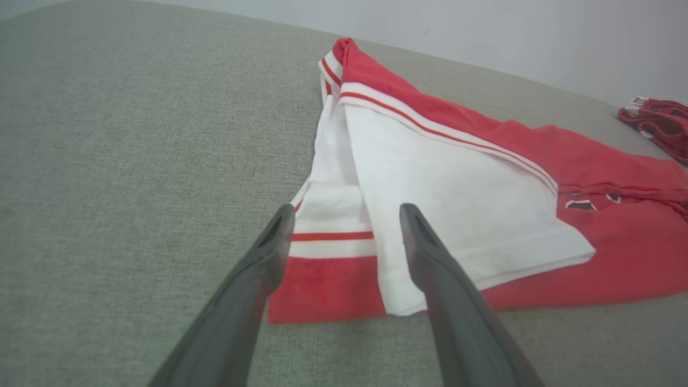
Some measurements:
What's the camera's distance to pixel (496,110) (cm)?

28.6 centimeters

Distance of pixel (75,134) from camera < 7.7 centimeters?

no

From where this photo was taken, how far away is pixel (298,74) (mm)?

236 millimeters

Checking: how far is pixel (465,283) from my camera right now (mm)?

70 millimeters

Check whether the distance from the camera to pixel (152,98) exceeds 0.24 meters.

no

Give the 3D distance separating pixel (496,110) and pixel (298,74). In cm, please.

21.9 centimeters

